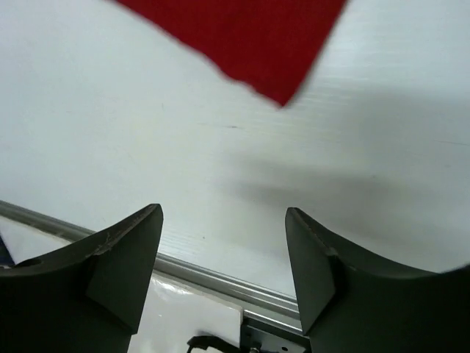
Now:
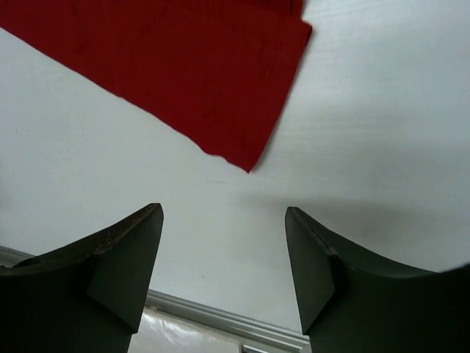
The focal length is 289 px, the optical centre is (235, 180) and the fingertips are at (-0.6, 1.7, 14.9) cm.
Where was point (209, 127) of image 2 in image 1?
[232, 41]
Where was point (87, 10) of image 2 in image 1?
out of view
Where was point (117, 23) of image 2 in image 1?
out of view
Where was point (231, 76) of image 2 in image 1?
out of view
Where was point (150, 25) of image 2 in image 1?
out of view
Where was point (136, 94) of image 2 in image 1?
out of view
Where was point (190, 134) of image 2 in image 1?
[206, 49]
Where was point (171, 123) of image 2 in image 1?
[179, 34]
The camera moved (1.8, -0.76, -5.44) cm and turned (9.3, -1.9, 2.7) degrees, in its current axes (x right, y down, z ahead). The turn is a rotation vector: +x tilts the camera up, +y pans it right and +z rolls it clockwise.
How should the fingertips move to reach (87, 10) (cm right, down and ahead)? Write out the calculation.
Match in image 1: out of view, so can't triangulate
Depth by eye ~ 26.4 cm
Right of the camera ~ -13.8 cm
Down from the camera ~ -15.8 cm
Offset = (right, down, depth) - fingertips = (-13.8, -15.8, 26.4) - (-0.6, 1.7, 14.9) = (-13.2, -17.5, 11.5) cm
Between the fingers? no
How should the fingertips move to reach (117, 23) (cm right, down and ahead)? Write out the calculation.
Match in image 1: out of view, so can't triangulate
Depth by eye ~ 25.5 cm
Right of the camera ~ -10.5 cm
Down from the camera ~ -14.1 cm
Offset = (right, down, depth) - fingertips = (-10.5, -14.1, 25.5) - (-0.6, 1.7, 14.9) = (-9.9, -15.8, 10.6) cm
Between the fingers? no
